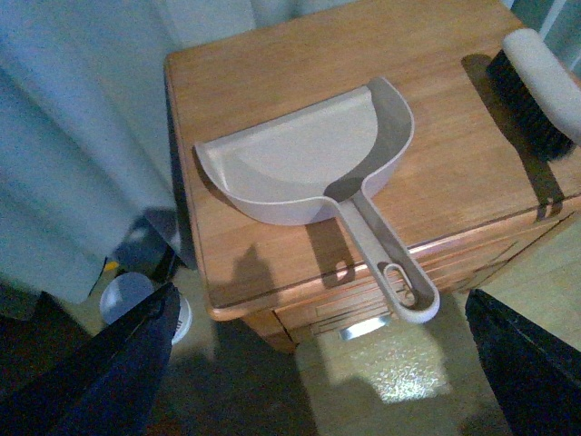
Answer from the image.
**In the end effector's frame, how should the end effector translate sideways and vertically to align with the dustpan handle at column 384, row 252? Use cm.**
right 6.4 centimeters; down 9.0 centimeters

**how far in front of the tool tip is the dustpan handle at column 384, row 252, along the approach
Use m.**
roughly 0.153 meters

